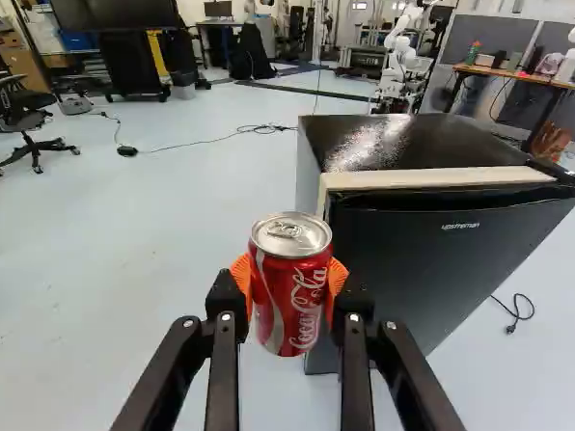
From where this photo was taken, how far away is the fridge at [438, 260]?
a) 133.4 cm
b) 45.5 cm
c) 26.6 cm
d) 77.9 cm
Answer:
b
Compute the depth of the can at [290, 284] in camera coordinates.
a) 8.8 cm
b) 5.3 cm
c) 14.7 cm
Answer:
c
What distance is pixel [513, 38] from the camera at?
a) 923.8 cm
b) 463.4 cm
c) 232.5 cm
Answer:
c
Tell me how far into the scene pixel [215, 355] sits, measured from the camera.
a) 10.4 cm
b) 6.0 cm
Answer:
a
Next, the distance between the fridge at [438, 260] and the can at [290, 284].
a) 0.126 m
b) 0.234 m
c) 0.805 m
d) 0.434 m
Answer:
d
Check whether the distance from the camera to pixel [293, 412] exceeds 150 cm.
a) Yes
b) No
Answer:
b
